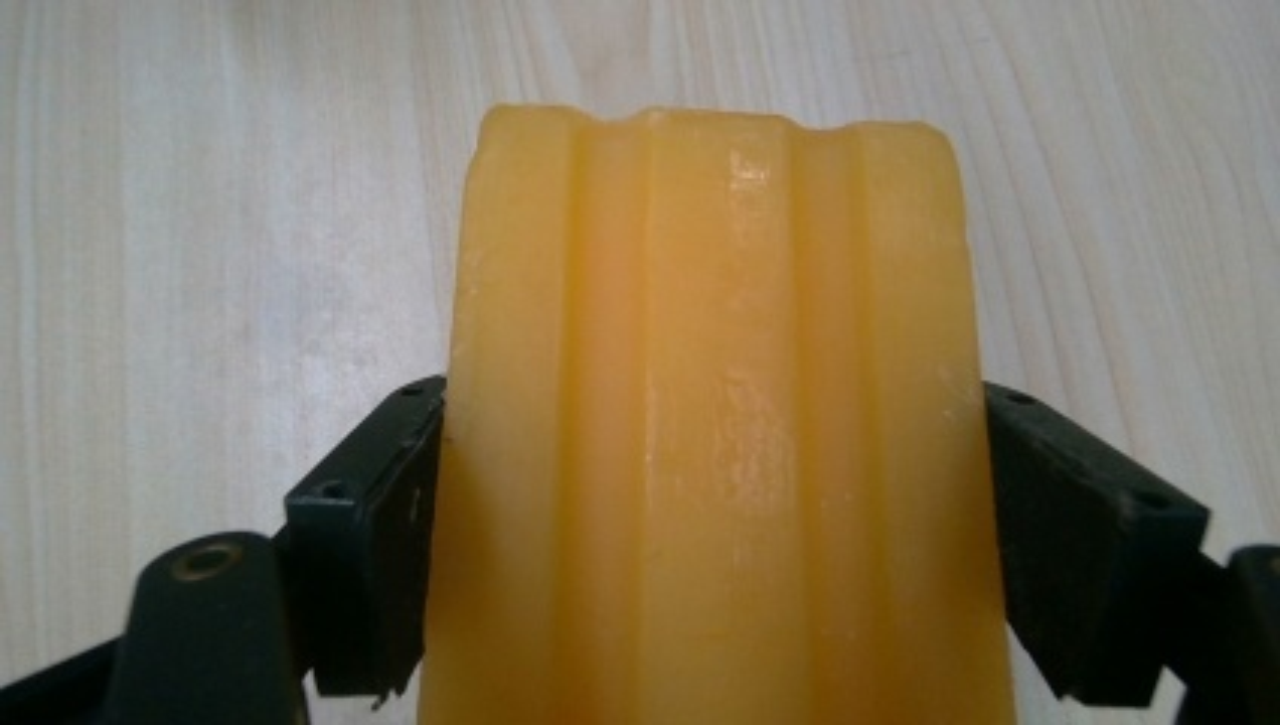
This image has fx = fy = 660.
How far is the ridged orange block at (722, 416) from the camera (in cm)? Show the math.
Real span ~ 6.6 cm
Edge pixels: (448, 416), (982, 416)
Apparent span = 982 - 448 = 534 px
Distance = focal length * real span / apparent span = 660 * 6.6 / 534 = 8.2 cm
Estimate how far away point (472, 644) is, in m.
0.075
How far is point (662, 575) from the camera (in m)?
0.074
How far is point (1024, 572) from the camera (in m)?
0.076
